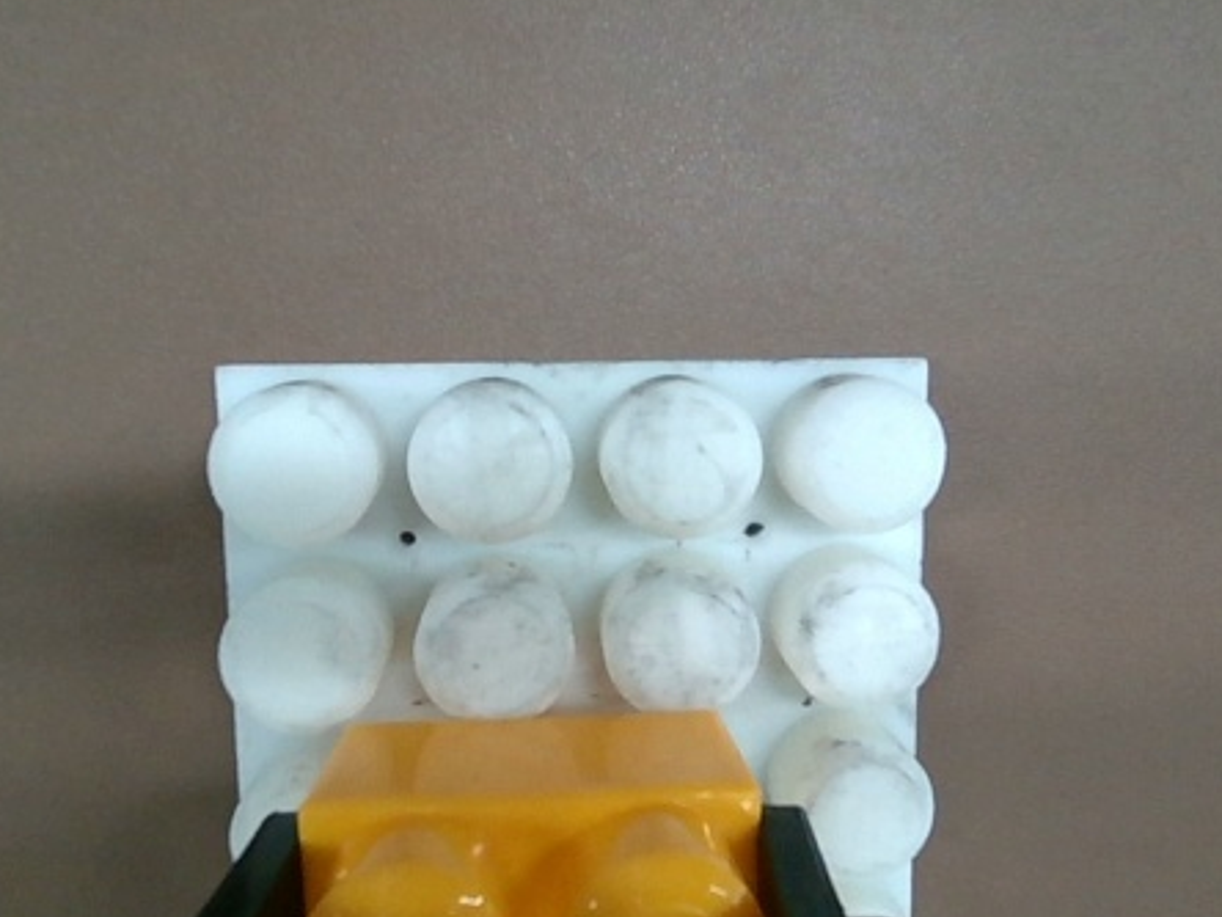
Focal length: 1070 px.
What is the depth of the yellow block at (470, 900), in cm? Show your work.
Physical size ≈ 5.6 cm
Opposite edges: (305, 908), (754, 887)
Size in pixels = √((754 − 305)² + (908 − 887)²) = 449 px
Distance from the camera = focal length × physical size / size in pixels = 1070 × 5.6 / 449 = 13.3 cm
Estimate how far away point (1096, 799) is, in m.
0.21
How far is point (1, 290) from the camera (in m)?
0.18
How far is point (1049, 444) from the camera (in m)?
0.20
